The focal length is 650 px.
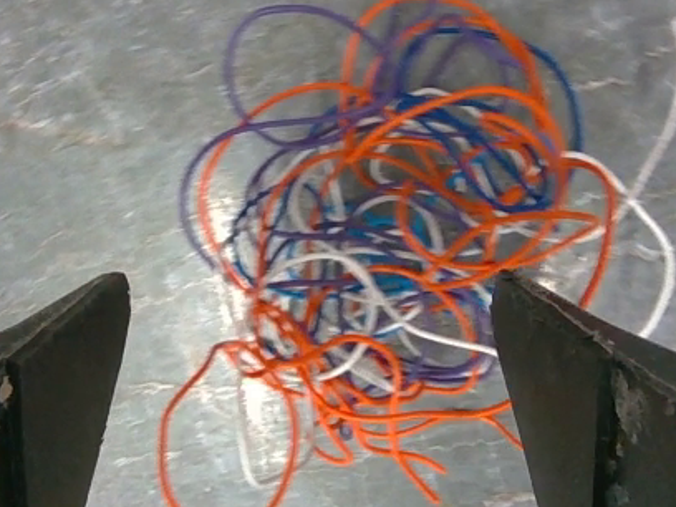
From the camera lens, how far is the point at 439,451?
0.24 metres

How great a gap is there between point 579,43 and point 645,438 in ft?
0.52

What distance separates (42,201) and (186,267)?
6.5cm

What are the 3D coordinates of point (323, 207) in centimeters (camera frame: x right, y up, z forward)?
(-0.5, 1.6, 22.0)

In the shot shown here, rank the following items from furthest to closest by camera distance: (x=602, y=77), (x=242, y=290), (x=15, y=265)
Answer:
(x=15, y=265) → (x=242, y=290) → (x=602, y=77)

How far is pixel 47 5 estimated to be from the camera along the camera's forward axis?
236 millimetres

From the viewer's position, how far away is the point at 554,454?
0.386 feet

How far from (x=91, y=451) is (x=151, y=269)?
0.418 feet

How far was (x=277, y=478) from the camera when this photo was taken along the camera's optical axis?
255 millimetres

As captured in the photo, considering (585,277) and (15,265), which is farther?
(15,265)

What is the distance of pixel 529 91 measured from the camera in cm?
21.3

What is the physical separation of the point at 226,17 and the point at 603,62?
12.9 centimetres

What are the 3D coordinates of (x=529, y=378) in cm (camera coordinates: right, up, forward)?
(3.8, -2.4, 13.0)

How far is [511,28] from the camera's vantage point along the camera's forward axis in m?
0.21

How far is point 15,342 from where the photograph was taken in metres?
0.10

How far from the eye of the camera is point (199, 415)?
256 mm

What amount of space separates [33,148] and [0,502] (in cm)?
18.9

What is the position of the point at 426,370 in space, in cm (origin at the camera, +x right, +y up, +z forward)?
(3.0, -4.0, 22.8)

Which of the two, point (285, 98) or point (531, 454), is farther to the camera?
point (285, 98)

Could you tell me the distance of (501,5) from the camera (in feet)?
0.69

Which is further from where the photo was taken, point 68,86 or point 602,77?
point 68,86

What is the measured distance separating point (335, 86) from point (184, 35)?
6.0 cm

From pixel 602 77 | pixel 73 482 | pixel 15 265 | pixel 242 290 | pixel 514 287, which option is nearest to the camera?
pixel 73 482
